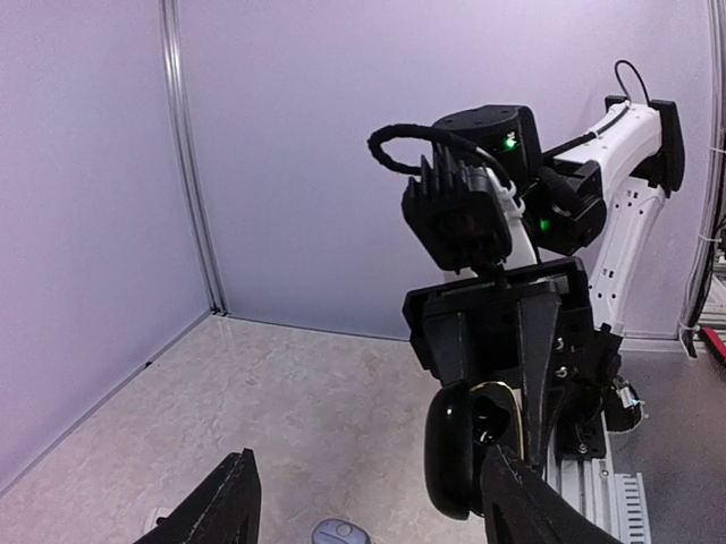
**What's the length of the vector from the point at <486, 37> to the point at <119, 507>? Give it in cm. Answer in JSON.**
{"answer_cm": 85.6}

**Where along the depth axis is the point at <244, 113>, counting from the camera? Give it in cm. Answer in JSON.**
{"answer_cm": 72.1}

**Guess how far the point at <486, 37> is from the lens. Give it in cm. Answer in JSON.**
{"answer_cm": 53.3}

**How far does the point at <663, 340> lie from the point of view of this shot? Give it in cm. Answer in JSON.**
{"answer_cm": 59.9}

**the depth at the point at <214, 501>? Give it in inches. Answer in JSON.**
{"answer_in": 2.7}

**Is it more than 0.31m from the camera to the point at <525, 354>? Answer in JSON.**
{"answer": false}

